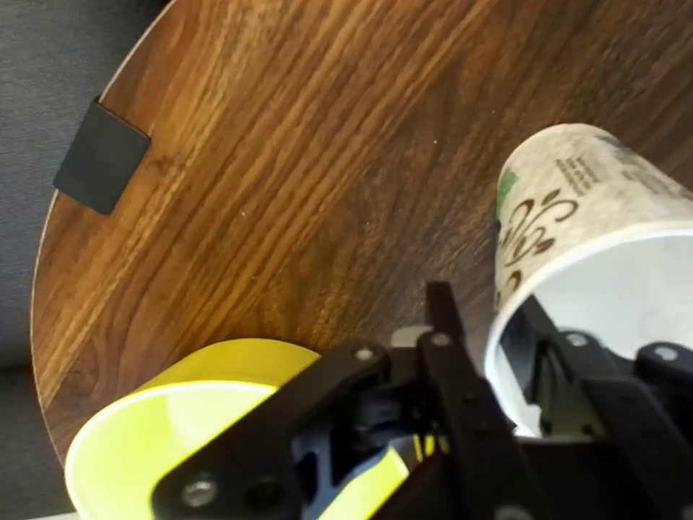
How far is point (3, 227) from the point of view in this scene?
1084 millimetres

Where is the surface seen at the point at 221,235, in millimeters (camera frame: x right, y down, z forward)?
(-63, -13, 272)

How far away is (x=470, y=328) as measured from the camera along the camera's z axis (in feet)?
0.963

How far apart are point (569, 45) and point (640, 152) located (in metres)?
0.061

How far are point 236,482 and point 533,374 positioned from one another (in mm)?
83

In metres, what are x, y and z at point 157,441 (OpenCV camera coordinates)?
(-0.115, 0.111, 0.330)

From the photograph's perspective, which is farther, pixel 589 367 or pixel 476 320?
pixel 476 320

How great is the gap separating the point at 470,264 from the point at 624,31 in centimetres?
12.4

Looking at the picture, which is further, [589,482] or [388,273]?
[388,273]

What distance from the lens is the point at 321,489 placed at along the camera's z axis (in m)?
0.105

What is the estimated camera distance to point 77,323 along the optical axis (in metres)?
0.312

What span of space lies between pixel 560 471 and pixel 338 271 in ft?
0.655

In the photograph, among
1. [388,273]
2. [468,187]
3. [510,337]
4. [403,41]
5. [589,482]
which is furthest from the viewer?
[388,273]

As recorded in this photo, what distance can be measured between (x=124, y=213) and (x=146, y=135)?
0.045 metres

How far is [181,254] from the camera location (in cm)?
28.0

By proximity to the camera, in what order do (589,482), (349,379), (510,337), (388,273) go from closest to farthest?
(589,482) < (349,379) < (510,337) < (388,273)

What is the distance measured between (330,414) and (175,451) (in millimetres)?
281

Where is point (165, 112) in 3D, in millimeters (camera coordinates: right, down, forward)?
(-80, -65, 240)

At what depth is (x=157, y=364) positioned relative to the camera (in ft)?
1.064

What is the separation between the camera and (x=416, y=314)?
291mm

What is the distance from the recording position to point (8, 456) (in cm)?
118.1

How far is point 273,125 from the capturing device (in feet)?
0.785

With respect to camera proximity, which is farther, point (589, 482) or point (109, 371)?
point (109, 371)
